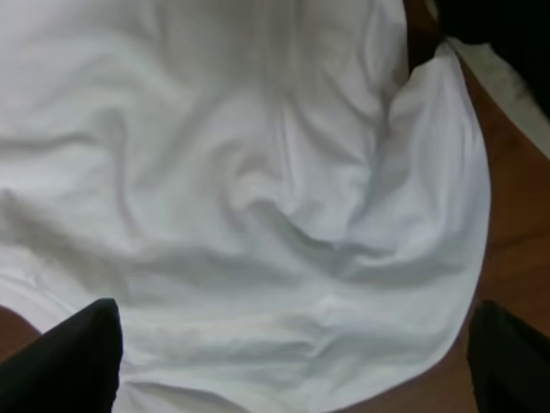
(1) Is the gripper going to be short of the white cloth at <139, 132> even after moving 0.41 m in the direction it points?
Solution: no
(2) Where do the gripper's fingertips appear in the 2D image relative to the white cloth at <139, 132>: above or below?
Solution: The gripper's fingertips appear below the white cloth at <139, 132> in the 2D image.
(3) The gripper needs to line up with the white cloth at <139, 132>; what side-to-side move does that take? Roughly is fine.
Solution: It comes to 4 in left.
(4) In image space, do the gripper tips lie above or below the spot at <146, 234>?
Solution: The gripper tips appear below the spot at <146, 234> in the shot.
